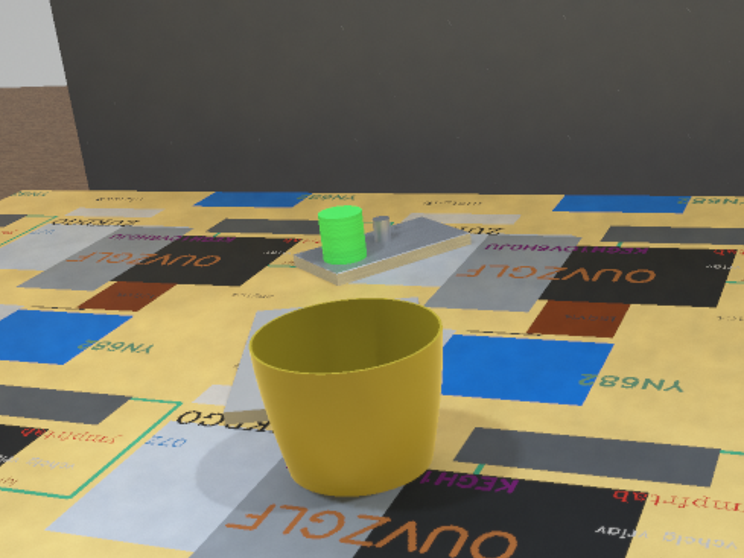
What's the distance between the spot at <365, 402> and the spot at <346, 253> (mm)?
356 mm
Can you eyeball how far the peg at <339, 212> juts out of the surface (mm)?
38 mm
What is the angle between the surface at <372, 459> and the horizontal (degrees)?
79°
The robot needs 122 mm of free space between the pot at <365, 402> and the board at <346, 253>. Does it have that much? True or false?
true
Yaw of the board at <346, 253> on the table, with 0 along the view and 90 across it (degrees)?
60°
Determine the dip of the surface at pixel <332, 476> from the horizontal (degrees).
78°
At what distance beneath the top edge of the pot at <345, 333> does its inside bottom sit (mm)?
72 mm
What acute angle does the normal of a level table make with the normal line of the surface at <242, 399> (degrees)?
0°
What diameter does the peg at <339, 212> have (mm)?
35 mm
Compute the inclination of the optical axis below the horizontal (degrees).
20°
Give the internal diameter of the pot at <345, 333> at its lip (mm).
99 mm
